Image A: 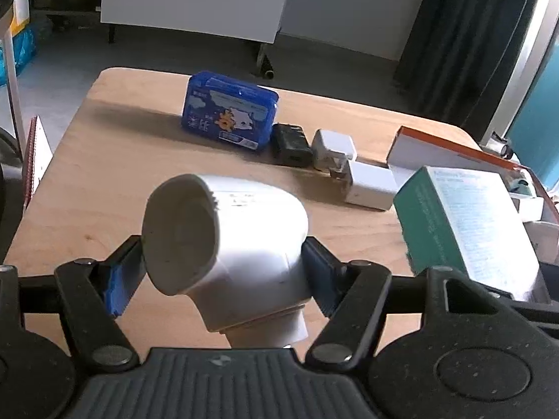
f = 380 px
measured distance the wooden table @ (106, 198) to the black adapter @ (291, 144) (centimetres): 16.0
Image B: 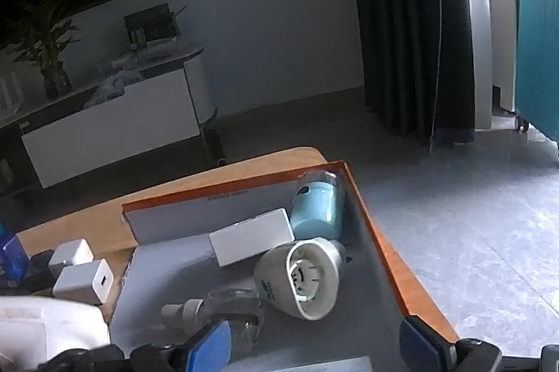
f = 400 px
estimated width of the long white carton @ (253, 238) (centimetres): 2.6
